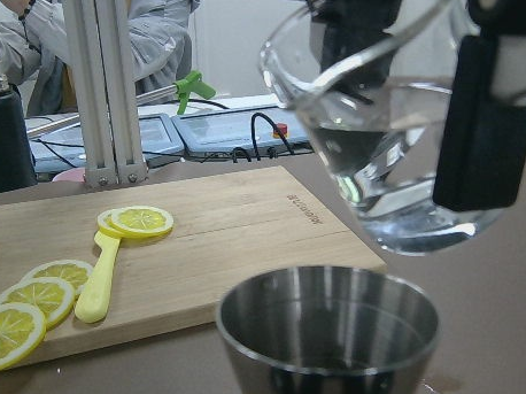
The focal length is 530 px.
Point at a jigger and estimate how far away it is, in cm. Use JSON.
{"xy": [330, 345], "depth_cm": 19.2}
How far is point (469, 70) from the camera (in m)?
0.11
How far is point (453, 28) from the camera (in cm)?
11.8
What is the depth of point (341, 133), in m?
0.13
